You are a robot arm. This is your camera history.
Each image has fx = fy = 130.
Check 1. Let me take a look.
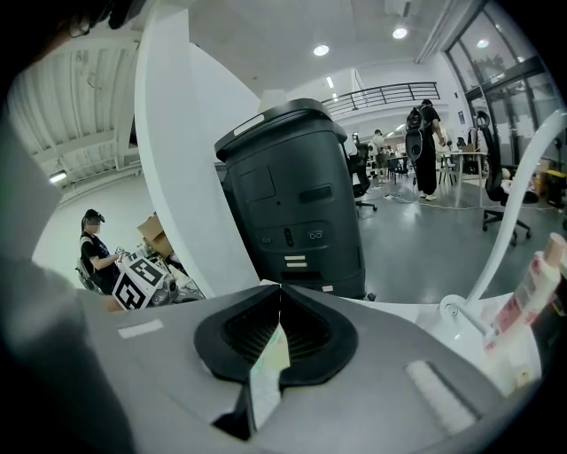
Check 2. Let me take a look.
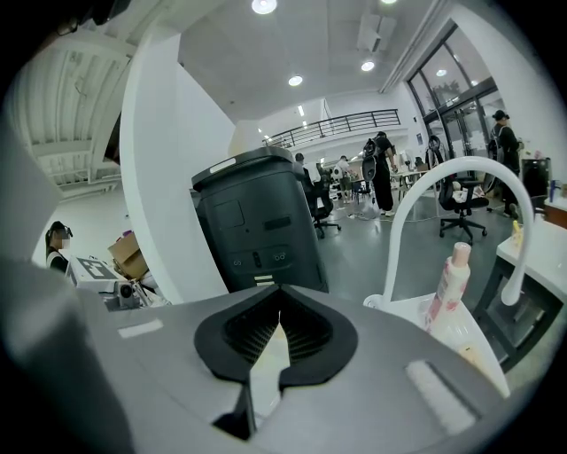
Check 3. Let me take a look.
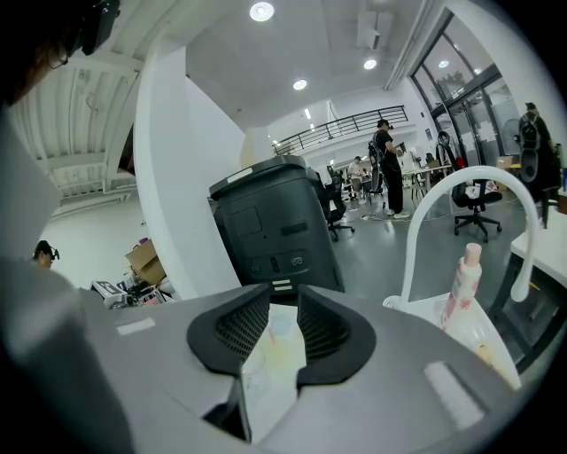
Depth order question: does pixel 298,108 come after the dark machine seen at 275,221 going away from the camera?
Yes
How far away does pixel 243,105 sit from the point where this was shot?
From where the picture was taken, pixel 243,105 is about 432.2 cm away.
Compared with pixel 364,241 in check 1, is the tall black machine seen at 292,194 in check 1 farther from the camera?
No
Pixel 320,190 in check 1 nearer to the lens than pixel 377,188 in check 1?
Yes
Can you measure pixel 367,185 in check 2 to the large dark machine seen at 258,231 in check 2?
The vector from pixel 367,185 in check 2 to the large dark machine seen at 258,231 in check 2 has a length of 496.3 cm.
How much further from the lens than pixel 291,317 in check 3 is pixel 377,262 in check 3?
Pixel 377,262 in check 3 sits deeper in the scene than pixel 291,317 in check 3, by 85.9 cm.
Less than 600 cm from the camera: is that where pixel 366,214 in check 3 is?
Yes
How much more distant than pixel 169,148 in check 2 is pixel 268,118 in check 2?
The camera's distance to pixel 268,118 in check 2 is greater than its distance to pixel 169,148 in check 2 by 462.7 cm.
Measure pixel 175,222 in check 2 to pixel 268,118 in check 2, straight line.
A straight line from pixel 175,222 in check 2 to pixel 268,118 in check 2 would be 653.4 cm long.
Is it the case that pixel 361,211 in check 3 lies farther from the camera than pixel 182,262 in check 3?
Yes
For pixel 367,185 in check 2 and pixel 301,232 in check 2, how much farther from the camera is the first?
The distance from the camera to pixel 367,185 in check 2 minus the distance to pixel 301,232 in check 2 comes out to 361.4 cm.
